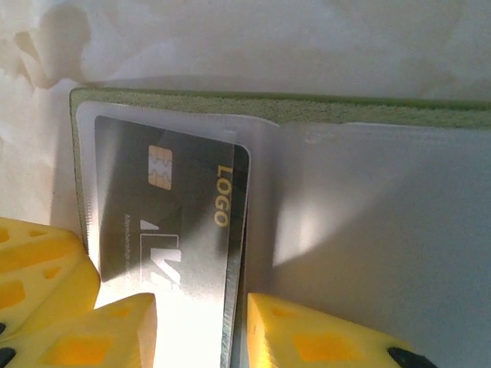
the dark card near (x=172, y=199) camera depth:
9.5 cm
end effector aim correction toward the dark card near (x=172, y=199):
0.8 cm to the left, 2.5 cm up
